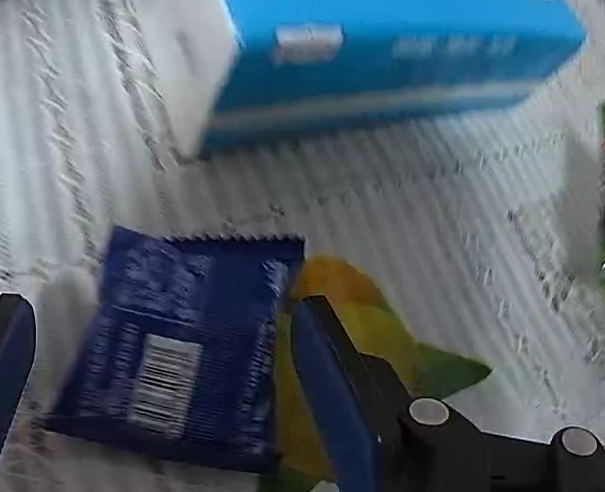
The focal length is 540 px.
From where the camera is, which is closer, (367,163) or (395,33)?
(395,33)

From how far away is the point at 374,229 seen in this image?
0.173 m

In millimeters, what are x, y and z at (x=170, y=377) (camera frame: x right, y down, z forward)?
(-29, 30, 118)

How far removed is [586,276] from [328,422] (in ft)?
0.501

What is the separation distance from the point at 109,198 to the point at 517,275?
142 millimetres

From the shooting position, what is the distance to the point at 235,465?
4.62 inches

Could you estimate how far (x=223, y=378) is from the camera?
0.121 meters

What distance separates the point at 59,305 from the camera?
0.127 metres

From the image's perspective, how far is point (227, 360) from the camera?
12.2 cm

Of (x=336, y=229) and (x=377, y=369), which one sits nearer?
(x=377, y=369)

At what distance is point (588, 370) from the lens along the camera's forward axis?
0.595 ft

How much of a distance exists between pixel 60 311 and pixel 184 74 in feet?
0.240

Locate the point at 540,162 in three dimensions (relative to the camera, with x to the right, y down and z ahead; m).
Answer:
(0.106, -0.032, 0.221)

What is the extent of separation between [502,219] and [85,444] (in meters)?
0.159

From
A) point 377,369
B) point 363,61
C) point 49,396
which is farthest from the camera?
point 363,61

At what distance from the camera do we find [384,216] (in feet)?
0.579

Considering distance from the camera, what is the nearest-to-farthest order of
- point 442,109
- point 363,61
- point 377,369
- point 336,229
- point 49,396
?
point 377,369 < point 49,396 < point 363,61 < point 336,229 < point 442,109

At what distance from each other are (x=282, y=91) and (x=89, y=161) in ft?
0.193

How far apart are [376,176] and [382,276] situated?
36 millimetres

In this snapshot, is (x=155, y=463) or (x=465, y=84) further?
(x=465, y=84)

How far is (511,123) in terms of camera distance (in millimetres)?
225

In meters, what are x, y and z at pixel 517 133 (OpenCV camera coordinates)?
(0.097, -0.045, 0.223)

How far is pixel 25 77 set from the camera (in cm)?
14.8
